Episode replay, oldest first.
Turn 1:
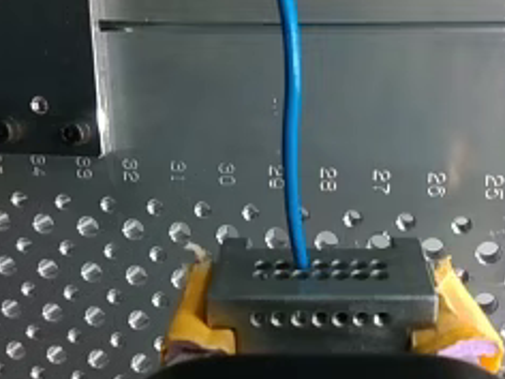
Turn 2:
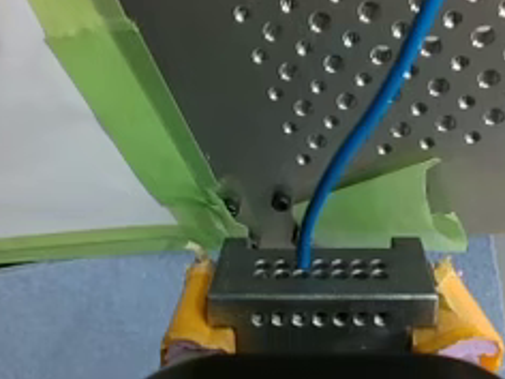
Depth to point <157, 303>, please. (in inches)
about 17.6 inches
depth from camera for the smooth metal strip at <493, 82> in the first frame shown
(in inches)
about 8.5 inches
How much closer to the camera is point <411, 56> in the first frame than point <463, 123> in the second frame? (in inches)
2.3 inches
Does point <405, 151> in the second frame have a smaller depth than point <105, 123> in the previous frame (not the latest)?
no
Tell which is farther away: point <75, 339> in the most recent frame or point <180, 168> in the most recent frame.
point <75, 339> in the most recent frame
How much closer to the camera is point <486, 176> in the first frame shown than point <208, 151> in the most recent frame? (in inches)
4.1 inches
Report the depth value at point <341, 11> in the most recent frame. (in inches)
about 9.9 inches
